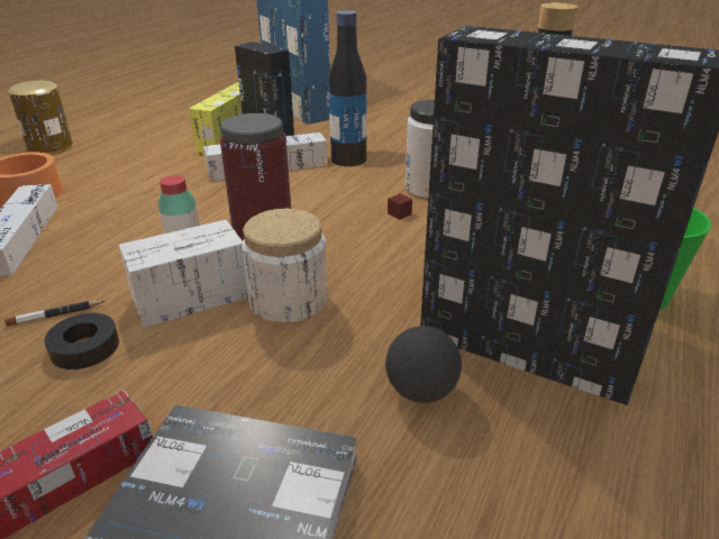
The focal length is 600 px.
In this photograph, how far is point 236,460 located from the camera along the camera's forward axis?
0.449 meters

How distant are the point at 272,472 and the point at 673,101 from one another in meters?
0.380

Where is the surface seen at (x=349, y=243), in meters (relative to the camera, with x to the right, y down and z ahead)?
(-0.012, -0.034, 0.768)

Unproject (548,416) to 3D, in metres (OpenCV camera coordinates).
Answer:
(0.164, 0.127, 0.516)

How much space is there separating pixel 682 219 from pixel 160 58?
4.927ft

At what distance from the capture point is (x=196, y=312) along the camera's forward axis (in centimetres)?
64.3

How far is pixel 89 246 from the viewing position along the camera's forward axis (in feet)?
2.508

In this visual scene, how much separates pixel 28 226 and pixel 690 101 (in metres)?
0.739

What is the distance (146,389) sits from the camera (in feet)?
1.791

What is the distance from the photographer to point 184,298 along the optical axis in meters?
0.627

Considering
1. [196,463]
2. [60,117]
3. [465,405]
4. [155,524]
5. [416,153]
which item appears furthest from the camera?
[60,117]

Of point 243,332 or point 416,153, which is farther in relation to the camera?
point 416,153

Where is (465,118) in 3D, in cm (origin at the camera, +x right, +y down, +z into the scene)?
(8.4, -12.0, 47.2)

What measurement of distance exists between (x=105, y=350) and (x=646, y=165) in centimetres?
49.9

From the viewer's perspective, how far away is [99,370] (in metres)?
0.568

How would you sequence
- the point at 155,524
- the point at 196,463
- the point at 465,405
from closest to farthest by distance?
1. the point at 155,524
2. the point at 196,463
3. the point at 465,405

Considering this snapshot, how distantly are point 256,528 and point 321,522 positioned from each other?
0.044 metres

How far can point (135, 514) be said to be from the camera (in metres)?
0.411

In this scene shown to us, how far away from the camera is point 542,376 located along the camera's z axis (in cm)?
55.5

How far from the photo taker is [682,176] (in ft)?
1.355

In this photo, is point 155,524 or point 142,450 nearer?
point 155,524

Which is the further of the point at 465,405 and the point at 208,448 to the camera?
the point at 465,405

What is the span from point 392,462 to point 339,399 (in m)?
0.082
